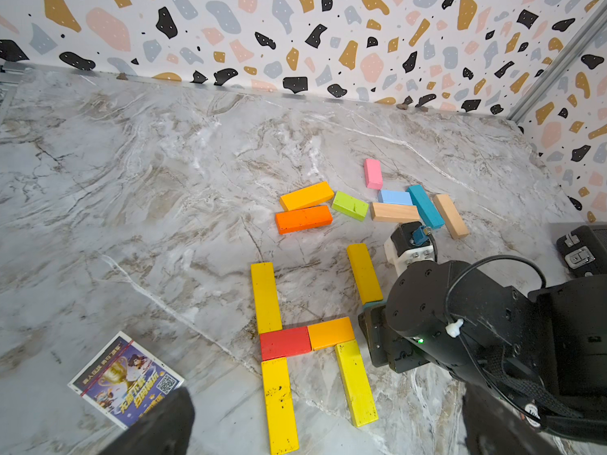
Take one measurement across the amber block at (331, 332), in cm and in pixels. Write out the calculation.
Actual span: about 5.8 cm
Edge pixels: (309, 338), (352, 327)
Span in pixels = sqrt((352 - 309)^2 + (338 - 327)^2) = 44 px
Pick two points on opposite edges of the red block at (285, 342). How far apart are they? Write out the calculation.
Actual span: about 5.9 cm
Edge pixels: (261, 347), (309, 339)
Span in pixels = sqrt((309 - 261)^2 + (347 - 339)^2) = 49 px
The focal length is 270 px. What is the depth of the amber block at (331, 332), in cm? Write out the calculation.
Distance from the camera = focal length * actual span / span in pixels = 270 * 5.8 / 44 = 35.6 cm
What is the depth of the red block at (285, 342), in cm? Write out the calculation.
Distance from the camera = focal length * actual span / span in pixels = 270 * 5.9 / 49 = 32.5 cm
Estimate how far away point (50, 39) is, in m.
0.458
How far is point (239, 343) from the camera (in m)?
0.336
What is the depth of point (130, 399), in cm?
27.2
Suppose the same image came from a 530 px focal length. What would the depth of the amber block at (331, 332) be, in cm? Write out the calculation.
Distance from the camera = focal length * actual span / span in pixels = 530 * 5.8 / 44 = 69.9 cm
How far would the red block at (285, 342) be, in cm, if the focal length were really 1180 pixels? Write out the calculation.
Distance from the camera = focal length * actual span / span in pixels = 1180 * 5.9 / 49 = 142.1 cm
